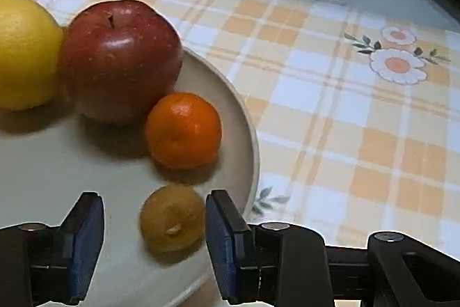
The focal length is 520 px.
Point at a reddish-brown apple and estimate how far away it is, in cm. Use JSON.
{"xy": [122, 55], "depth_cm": 23.5}
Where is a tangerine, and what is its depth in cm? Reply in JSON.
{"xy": [184, 124], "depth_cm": 23.1}
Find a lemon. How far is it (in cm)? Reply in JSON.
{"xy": [13, 42], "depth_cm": 25.4}
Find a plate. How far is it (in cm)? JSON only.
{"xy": [33, 165], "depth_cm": 25.5}
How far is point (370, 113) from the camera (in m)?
0.274
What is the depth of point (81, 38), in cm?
24.4
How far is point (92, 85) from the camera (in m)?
0.238
